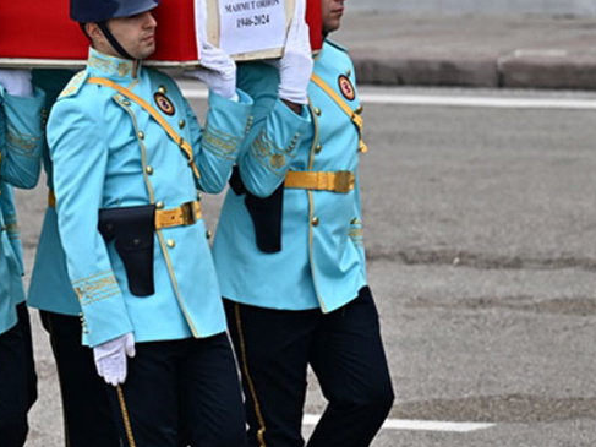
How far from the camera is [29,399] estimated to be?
14115 millimetres

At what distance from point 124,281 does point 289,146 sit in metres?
0.90

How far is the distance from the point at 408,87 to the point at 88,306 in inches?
921

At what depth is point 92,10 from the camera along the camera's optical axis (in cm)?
1291

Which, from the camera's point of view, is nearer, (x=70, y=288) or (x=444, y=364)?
(x=70, y=288)

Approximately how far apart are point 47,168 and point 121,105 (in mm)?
1212

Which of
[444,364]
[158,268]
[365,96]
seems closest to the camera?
[158,268]

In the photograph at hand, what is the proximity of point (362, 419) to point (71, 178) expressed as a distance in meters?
1.59

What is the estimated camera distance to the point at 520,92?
35228 millimetres

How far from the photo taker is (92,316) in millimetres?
12898

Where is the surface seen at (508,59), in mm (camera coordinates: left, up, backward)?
(-1613, 1257, -35951)

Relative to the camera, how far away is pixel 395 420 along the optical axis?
60.9ft

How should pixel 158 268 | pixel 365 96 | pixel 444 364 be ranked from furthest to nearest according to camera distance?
pixel 365 96 > pixel 444 364 > pixel 158 268

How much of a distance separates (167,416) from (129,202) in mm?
607

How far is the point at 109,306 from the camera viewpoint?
42.1 feet

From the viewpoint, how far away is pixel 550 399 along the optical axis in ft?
62.4

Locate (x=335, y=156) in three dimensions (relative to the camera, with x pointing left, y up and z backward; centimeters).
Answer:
(-11, 20, -1410)

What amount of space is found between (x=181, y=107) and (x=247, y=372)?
3.12ft

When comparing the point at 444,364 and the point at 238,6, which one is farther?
the point at 444,364

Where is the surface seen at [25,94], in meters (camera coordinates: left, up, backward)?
(0.81, 0.38, -13.89)

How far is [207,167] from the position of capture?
13.6m

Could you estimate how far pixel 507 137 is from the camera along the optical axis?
3091 centimetres
